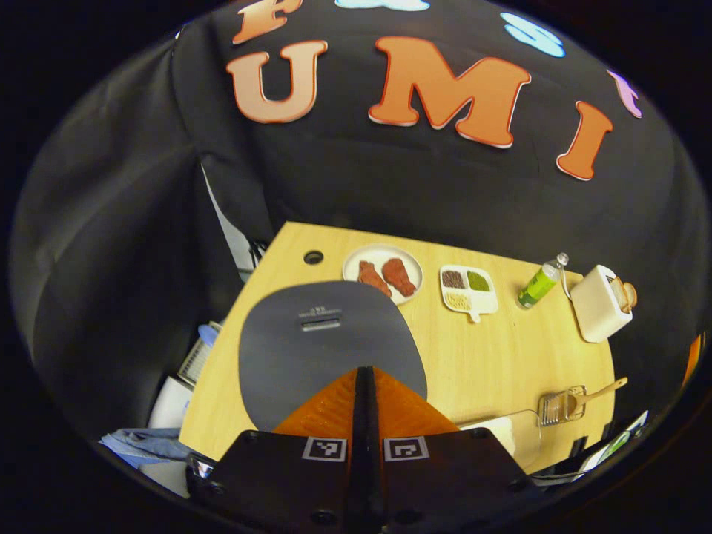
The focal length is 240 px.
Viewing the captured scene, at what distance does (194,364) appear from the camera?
0.928m

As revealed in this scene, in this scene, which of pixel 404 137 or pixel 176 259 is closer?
pixel 404 137

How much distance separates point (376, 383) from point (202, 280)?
3.713 feet

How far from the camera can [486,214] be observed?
1.837 ft

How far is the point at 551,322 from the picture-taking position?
0.506 metres

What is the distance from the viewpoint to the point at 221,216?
973 mm

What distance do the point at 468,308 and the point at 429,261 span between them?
0.193 meters

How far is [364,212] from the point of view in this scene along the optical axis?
0.707 metres

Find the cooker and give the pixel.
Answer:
(323,337)

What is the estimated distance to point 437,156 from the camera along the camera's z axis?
1.606 ft

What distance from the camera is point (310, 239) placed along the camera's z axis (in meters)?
0.718

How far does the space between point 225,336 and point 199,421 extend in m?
0.255

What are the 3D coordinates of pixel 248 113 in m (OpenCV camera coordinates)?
(-0.331, -0.532, 0.520)

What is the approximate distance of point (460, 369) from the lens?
1.391 feet

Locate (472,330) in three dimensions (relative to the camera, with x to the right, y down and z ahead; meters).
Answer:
(0.272, 0.169, 0.491)

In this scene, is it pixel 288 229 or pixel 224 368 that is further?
pixel 288 229

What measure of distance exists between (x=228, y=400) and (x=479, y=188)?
81.3 cm

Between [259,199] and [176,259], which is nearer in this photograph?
[176,259]
